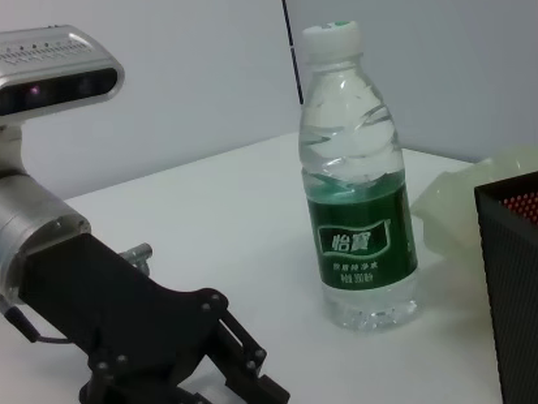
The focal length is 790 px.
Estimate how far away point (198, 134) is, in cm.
94.5
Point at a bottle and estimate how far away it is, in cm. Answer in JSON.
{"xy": [349, 149], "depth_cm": 44.0}
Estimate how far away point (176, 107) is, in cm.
92.6
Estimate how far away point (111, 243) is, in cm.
70.2
